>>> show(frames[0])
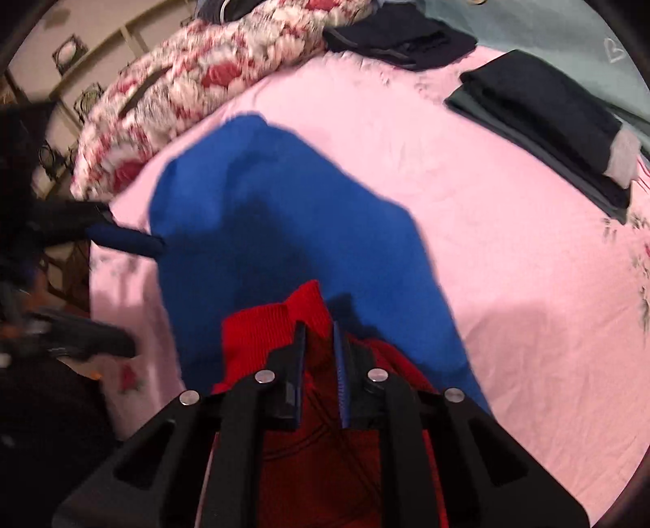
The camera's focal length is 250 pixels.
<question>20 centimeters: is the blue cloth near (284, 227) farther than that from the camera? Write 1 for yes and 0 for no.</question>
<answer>0</answer>
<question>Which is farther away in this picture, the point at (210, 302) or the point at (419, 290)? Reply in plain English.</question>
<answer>the point at (210, 302)</answer>
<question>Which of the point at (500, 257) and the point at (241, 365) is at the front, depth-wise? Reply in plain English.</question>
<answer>The point at (241, 365) is the nearer one.</answer>
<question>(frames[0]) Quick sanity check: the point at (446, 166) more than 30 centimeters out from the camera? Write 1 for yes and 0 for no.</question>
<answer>0</answer>
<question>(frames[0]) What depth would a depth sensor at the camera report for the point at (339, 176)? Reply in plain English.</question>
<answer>Somewhere near 18.2 centimeters.</answer>
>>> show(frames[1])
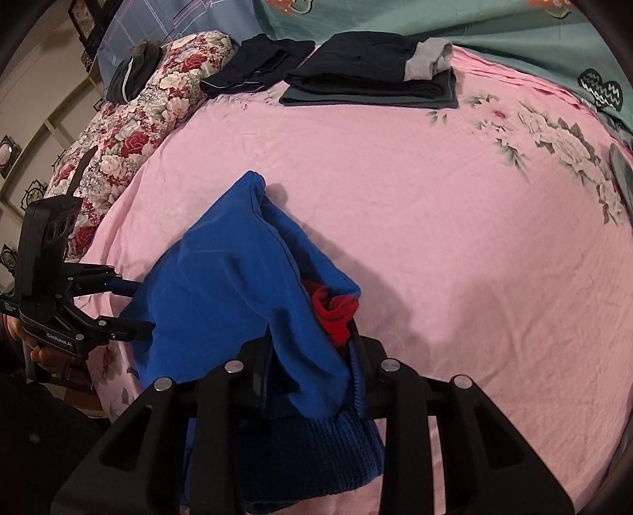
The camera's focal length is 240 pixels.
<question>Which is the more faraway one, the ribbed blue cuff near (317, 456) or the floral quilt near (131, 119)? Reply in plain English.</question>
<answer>I think the floral quilt.</answer>
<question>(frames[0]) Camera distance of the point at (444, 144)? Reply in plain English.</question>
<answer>The depth is 20.9 centimeters.</answer>
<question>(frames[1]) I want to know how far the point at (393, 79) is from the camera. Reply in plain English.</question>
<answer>Its depth is about 24.6 centimeters.</answer>
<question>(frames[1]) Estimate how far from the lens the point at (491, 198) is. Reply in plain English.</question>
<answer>The depth is 17.1 centimeters.</answer>
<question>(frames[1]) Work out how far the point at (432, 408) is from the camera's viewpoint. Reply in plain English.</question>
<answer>Depth: 6.3 centimeters.</answer>
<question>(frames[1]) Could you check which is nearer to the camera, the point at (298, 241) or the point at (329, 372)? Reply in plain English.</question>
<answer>The point at (329, 372), it seems.</answer>
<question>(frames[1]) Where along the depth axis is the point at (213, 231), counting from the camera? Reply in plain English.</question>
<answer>17.0 centimeters.</answer>
